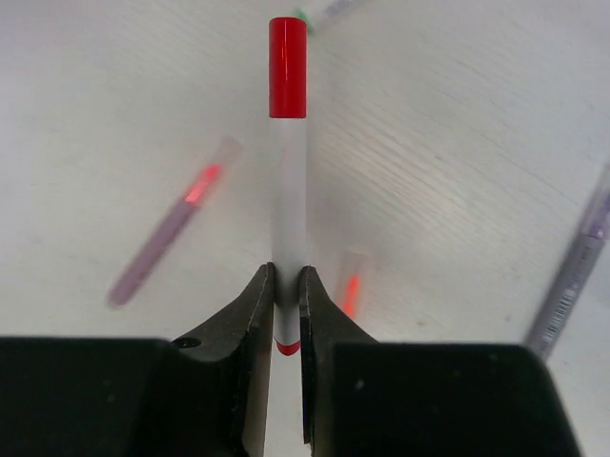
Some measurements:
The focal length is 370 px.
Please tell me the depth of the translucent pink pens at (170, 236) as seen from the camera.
The depth is 21.3 cm.
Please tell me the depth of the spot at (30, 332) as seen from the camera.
The depth is 23.6 cm.
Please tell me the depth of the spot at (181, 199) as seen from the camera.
The depth is 20.9 cm.
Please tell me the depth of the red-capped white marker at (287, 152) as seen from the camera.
The depth is 12.7 cm.
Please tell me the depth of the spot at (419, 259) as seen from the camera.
The depth is 20.7 cm.
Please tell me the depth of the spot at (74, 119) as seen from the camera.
The depth is 21.6 cm.
